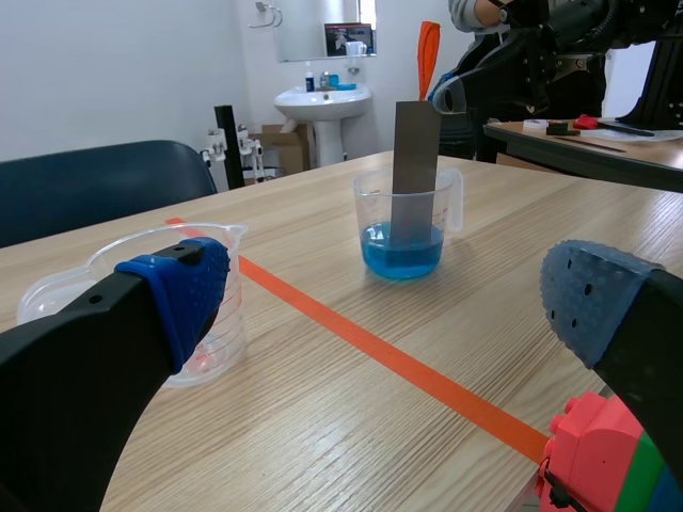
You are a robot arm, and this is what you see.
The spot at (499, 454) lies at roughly 21.6cm from the camera.
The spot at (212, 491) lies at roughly 20.6cm from the camera.
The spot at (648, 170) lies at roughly 80.1cm from the camera.
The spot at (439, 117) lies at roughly 35.7cm from the camera.
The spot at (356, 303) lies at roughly 36.1cm from the camera.
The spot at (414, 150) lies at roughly 36.8cm from the camera.
